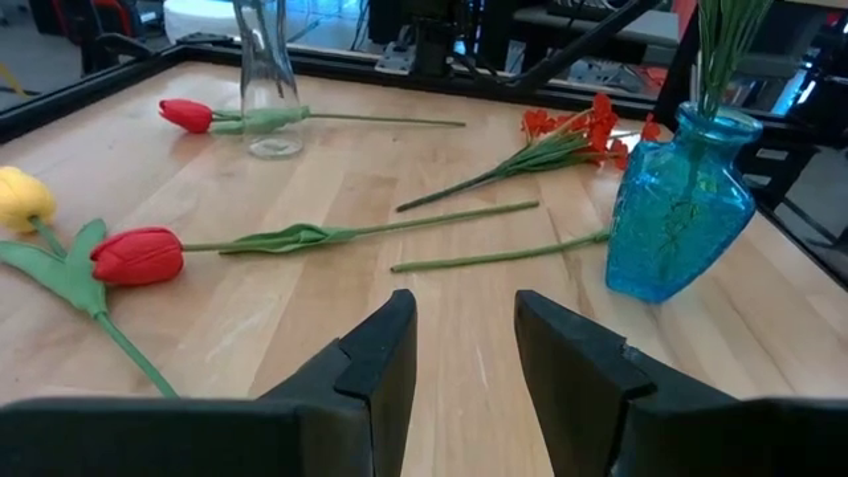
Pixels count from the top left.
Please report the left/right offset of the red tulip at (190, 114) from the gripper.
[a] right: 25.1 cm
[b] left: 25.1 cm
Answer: b
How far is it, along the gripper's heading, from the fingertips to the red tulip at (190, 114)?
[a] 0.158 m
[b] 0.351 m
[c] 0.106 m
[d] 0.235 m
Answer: b
